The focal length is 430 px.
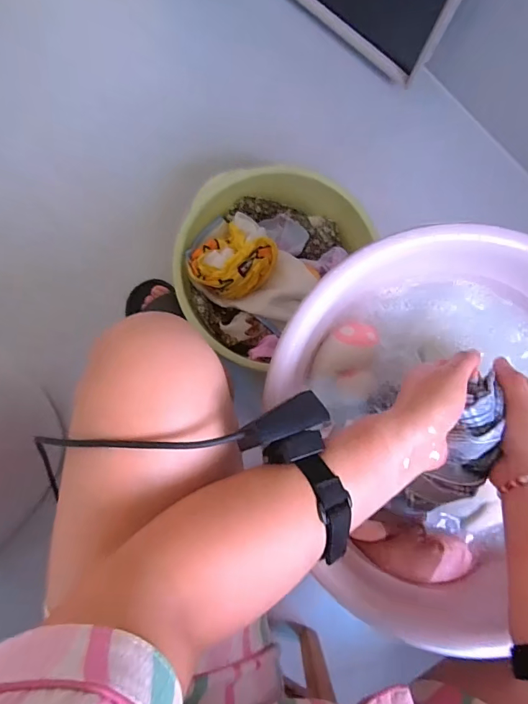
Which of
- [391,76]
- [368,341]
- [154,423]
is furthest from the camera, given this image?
[391,76]

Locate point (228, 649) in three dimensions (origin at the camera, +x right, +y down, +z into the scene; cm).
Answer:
(-2.7, 22.7, 32.5)

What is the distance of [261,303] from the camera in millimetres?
726

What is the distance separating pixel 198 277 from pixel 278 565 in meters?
0.499

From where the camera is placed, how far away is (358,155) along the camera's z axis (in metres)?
1.007

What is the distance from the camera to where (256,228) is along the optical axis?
0.741 m

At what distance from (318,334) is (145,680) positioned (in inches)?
12.65

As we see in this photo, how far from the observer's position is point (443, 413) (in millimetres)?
355

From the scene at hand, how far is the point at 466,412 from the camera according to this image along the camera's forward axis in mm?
373

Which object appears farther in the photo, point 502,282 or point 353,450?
point 502,282

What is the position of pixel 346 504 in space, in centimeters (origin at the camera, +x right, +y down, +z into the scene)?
(5.9, 10.9, 30.4)

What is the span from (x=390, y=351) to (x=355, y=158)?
0.700 meters

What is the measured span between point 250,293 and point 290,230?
0.489 ft

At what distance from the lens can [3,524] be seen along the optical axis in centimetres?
74.4

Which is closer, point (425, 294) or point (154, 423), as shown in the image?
point (154, 423)

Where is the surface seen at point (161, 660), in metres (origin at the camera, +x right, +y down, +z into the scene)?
(-0.049, 0.147, 0.203)

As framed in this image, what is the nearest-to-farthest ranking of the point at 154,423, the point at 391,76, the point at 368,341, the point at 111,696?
1. the point at 111,696
2. the point at 154,423
3. the point at 368,341
4. the point at 391,76

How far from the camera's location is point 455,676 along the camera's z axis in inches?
16.98

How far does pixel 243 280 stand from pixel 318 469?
0.447 metres

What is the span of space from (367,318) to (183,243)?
13.95 inches

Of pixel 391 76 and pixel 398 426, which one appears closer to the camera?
pixel 398 426

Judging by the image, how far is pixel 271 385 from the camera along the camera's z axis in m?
0.409

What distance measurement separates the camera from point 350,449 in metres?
0.322
